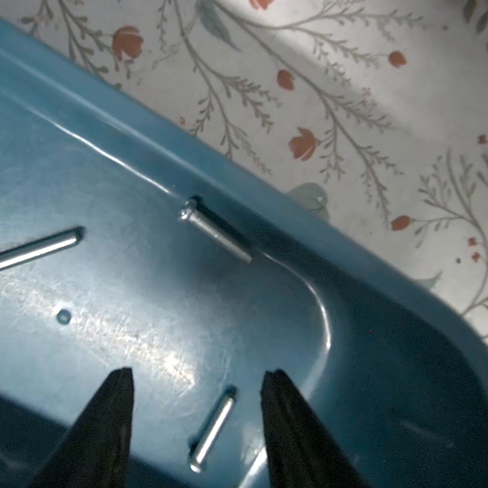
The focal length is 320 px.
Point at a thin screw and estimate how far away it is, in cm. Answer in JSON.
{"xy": [201, 222], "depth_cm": 12.9}
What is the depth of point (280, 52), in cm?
12.5
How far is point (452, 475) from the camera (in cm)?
8.6
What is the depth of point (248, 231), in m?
0.13
